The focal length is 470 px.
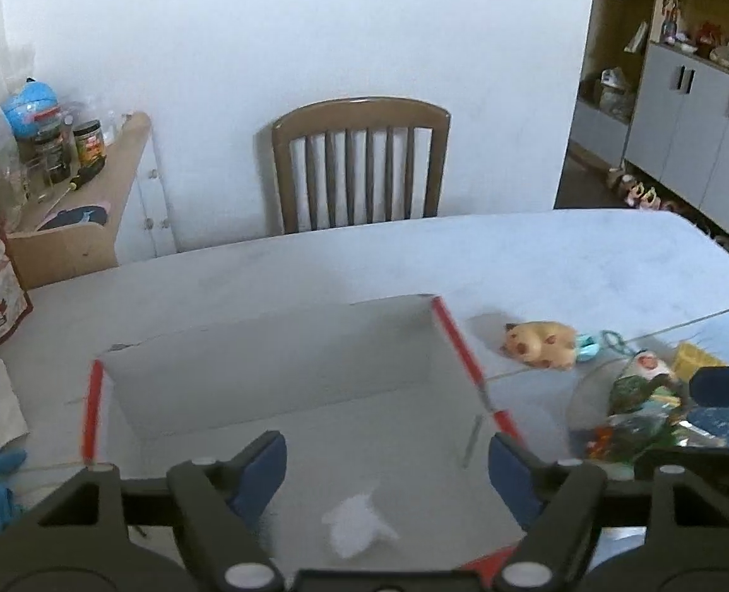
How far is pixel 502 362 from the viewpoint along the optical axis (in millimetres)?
464

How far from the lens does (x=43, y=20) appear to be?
781 millimetres

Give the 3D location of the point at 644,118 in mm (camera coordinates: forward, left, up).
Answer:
(2272, -1617, 1080)

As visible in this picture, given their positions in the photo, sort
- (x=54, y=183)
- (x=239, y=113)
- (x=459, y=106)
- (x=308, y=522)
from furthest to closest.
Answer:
1. (x=459, y=106)
2. (x=239, y=113)
3. (x=54, y=183)
4. (x=308, y=522)

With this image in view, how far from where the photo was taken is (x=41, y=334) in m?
0.491

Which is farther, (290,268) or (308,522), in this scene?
(290,268)

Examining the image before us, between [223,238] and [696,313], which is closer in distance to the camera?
[696,313]

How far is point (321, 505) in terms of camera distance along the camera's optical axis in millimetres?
341

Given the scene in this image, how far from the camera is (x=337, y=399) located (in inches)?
16.46

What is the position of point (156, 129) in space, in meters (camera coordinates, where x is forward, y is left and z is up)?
(1.067, 0.530, 0.430)

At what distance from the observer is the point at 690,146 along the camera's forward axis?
2.000m

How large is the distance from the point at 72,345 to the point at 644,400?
61.6 cm

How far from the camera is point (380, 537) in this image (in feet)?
1.031

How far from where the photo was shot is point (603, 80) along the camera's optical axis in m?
2.538

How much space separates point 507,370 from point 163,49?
104.5cm

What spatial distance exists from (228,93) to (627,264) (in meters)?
0.975

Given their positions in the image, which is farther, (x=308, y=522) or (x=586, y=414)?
(x=586, y=414)

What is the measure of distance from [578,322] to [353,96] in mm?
911

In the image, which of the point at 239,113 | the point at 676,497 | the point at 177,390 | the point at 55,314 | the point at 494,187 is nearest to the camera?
the point at 676,497

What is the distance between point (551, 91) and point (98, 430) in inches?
58.32

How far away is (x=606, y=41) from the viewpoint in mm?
2530

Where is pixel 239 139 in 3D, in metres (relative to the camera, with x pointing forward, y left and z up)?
(1.159, 0.328, 0.411)

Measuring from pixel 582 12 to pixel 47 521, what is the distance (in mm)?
1596
